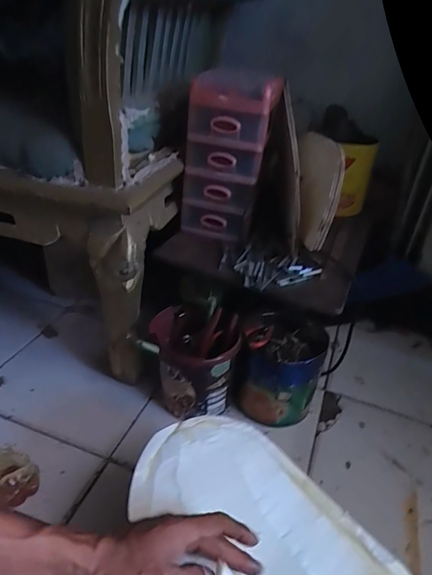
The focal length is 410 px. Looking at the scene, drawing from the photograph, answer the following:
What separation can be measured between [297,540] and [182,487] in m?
0.137

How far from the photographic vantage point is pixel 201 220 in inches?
30.40

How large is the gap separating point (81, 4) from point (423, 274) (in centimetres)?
82.2

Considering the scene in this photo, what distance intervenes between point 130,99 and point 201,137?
0.131 meters

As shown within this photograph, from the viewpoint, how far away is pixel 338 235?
2.735 ft

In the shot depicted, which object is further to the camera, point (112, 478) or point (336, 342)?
point (336, 342)

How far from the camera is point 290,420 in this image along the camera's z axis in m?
0.731

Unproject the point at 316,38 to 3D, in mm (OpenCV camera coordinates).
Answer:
(218, -537, 892)

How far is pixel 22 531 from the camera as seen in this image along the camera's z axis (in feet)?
1.071

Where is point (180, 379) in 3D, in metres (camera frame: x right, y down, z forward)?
(-0.057, 0.150, 0.672)

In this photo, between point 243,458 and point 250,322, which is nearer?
point 243,458

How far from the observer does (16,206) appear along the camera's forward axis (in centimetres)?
62.2

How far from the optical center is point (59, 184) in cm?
59.4

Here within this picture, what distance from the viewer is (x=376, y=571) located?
427mm

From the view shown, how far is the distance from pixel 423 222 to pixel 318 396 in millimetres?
451

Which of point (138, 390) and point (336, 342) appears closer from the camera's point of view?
point (138, 390)

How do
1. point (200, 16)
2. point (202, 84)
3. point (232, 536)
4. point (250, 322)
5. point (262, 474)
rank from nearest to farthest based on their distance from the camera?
point (232, 536) < point (262, 474) < point (202, 84) < point (250, 322) < point (200, 16)

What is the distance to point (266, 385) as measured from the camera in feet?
2.194

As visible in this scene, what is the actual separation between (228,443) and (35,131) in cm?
60.3

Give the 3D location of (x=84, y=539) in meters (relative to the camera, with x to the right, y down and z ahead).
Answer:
(-0.111, 0.214, 0.350)

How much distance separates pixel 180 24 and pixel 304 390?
27.62 inches

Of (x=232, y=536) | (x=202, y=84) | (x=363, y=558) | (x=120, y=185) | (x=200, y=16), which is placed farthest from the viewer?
(x=200, y=16)

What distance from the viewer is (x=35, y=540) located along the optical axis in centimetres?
32.5
